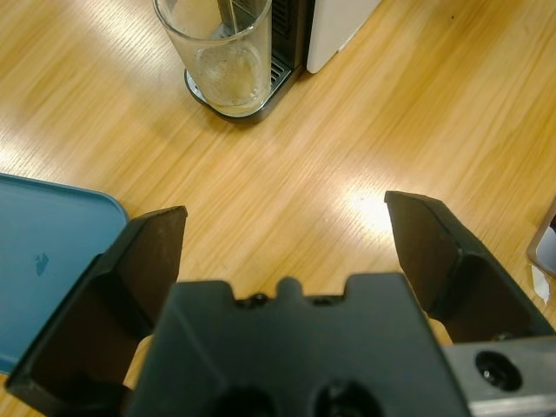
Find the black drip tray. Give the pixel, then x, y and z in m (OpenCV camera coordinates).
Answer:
(278, 86), at (-0.005, -0.128, 0.237)

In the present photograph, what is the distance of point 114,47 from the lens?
0.868ft

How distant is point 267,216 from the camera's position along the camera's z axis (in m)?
0.247

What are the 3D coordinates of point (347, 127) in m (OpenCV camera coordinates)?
(0.065, -0.099, 0.260)

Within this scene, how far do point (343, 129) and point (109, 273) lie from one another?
0.244 metres

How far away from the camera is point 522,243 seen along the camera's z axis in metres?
0.250

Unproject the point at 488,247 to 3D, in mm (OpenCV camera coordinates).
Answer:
(198, 21, 248)

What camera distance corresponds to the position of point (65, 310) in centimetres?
6.1

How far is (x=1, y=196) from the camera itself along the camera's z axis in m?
0.238

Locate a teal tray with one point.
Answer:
[44, 261]

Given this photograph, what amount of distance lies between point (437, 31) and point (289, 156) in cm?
21.8

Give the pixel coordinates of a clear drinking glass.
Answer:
[221, 61]

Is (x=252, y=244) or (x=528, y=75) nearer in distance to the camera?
(x=252, y=244)

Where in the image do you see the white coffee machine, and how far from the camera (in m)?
(339, 26), 0.231 m

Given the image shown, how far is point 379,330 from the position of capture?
0.047 metres

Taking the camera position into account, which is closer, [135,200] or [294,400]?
[294,400]

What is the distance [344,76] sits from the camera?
0.877 feet

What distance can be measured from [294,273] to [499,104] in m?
0.279

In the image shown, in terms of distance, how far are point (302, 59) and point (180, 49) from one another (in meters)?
0.119

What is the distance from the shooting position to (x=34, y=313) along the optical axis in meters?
0.226
